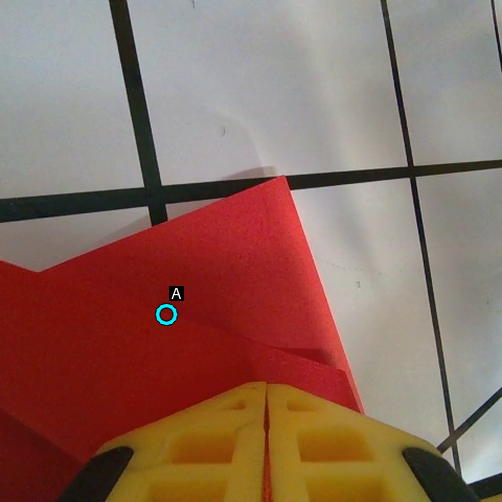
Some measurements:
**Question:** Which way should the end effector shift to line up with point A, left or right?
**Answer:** Left.

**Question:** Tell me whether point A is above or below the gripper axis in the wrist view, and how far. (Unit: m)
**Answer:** 0.024m up.

